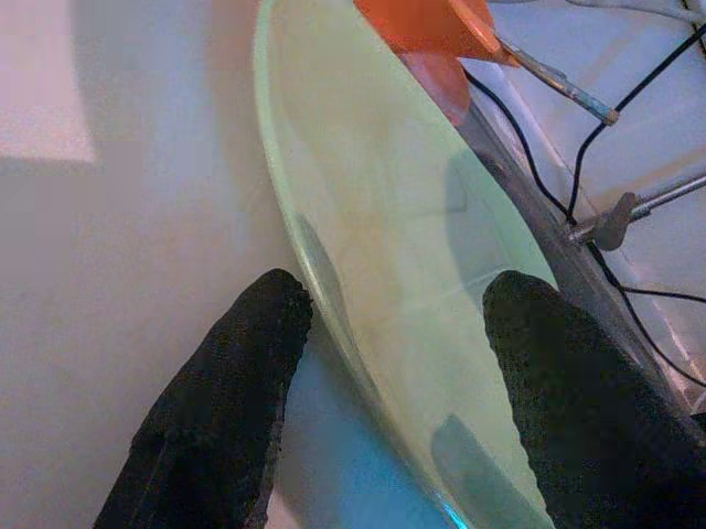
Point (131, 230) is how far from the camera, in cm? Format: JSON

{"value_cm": 9.7}

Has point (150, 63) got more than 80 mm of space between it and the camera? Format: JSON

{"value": true}

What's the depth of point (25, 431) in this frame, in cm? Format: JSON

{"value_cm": 7.0}

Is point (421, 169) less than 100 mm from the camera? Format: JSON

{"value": false}

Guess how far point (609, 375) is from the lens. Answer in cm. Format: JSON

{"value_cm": 6.7}

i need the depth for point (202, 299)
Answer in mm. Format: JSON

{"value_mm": 101}

